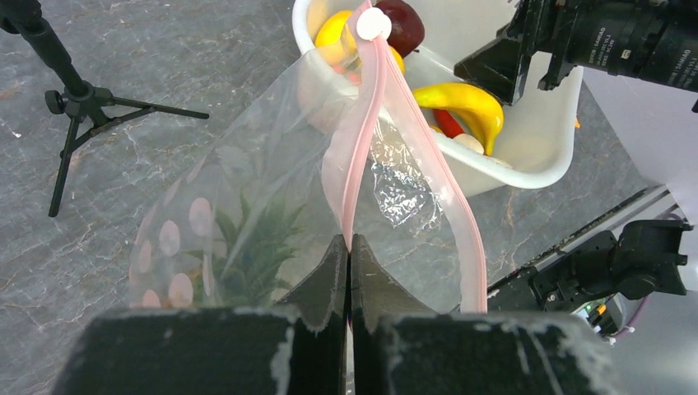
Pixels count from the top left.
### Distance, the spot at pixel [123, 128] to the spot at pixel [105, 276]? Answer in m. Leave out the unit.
0.164

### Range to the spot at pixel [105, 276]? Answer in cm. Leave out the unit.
35.2

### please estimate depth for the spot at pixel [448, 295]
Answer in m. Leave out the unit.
0.464

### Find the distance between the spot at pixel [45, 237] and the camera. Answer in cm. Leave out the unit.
34.6

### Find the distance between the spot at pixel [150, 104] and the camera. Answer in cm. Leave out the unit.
38.3

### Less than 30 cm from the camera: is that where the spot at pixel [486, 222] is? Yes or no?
No.

